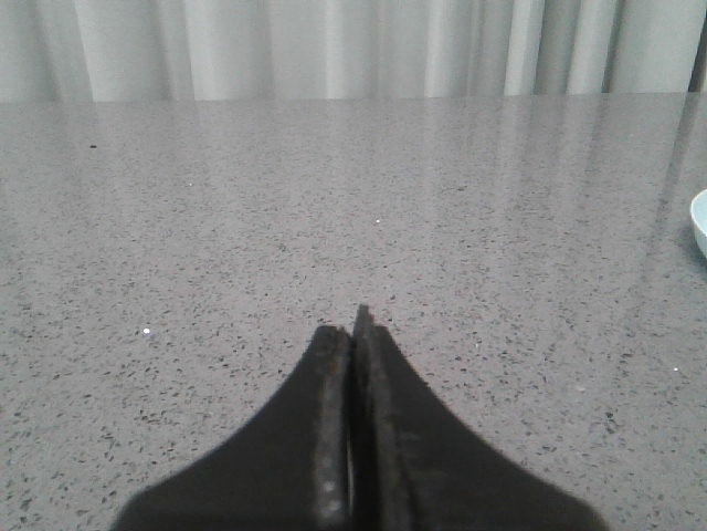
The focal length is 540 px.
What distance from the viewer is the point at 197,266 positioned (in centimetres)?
31.3

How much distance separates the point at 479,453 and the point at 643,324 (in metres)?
0.218

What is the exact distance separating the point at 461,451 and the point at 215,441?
0.145 metres

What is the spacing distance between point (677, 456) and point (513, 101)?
0.574 meters

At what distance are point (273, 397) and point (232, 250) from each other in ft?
0.822

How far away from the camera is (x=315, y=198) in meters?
0.403

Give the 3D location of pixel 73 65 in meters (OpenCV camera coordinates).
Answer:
(-0.368, -0.229, 0.715)

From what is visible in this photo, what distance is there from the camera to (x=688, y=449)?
7.41 inches

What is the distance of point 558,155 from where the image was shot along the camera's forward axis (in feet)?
1.599

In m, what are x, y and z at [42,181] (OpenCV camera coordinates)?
(-0.254, -0.048, 0.445)

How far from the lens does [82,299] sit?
0.282 m

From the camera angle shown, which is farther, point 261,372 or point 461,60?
point 461,60

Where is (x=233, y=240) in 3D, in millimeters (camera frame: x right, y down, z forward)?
(-76, 0, 342)

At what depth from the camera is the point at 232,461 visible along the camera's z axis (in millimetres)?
67

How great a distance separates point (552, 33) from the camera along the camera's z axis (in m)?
0.713

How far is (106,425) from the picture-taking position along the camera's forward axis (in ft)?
0.665

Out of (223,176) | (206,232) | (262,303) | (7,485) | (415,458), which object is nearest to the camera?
(415,458)

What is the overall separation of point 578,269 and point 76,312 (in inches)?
10.42

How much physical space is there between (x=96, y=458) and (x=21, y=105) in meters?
0.673

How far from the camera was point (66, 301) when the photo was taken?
281 millimetres

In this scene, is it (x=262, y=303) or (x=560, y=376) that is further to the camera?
(x=262, y=303)

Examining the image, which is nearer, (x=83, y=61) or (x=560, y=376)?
(x=560, y=376)

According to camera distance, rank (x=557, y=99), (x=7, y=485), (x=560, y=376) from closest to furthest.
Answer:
1. (x=7, y=485)
2. (x=560, y=376)
3. (x=557, y=99)
